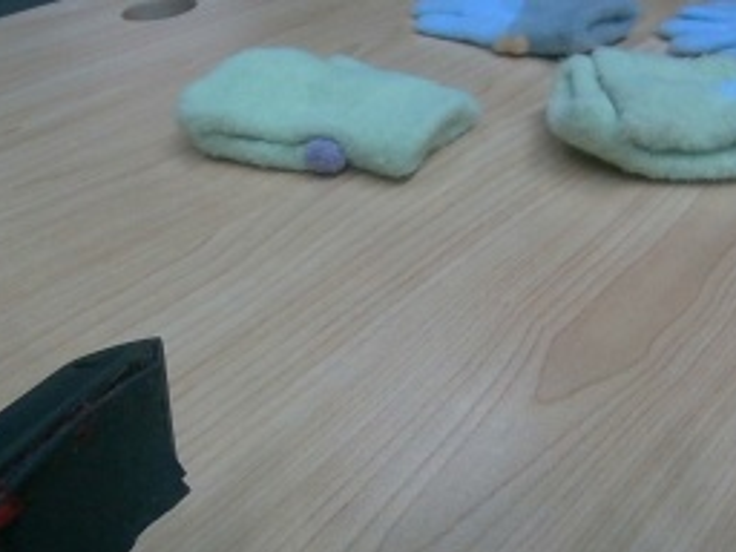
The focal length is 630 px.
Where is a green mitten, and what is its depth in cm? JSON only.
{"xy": [291, 107], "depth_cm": 25.0}
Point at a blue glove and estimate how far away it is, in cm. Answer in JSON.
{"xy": [544, 33], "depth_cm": 30.4}
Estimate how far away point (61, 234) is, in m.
0.227
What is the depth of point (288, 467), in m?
0.149
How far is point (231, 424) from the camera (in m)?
0.160
